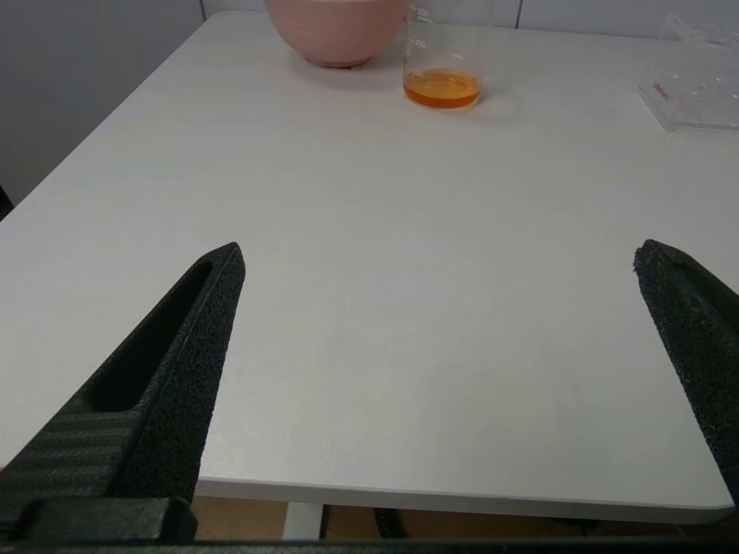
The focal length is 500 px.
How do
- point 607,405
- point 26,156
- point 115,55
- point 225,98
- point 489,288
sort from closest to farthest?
point 607,405
point 489,288
point 225,98
point 115,55
point 26,156

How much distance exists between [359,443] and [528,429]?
7.8 cm

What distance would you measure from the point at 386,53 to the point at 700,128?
32.0 centimetres

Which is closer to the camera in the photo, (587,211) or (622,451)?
(622,451)

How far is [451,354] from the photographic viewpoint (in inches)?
10.13

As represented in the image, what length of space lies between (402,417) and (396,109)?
305mm

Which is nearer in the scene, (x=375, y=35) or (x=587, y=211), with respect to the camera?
(x=587, y=211)

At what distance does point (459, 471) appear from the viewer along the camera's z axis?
0.213 m

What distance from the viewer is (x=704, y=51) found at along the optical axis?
421 millimetres

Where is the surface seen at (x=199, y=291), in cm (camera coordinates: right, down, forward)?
(-3.4, 0.3, 10.3)

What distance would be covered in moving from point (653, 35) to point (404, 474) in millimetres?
652

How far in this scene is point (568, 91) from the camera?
0.471 meters

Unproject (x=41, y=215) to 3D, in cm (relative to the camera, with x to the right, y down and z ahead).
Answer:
(-21.7, -4.1, 34.3)

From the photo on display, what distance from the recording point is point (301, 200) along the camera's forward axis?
0.353 m

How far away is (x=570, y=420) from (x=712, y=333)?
156mm

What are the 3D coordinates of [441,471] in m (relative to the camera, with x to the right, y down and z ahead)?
(0.031, 0.084, 0.213)

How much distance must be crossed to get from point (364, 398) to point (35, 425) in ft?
0.491

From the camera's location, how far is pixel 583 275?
298mm

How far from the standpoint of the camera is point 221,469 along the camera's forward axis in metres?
0.215

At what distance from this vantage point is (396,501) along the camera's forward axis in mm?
211

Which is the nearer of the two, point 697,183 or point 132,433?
point 132,433

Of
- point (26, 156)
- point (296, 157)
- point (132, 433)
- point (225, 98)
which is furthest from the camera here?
point (26, 156)

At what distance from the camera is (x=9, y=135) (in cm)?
81.9
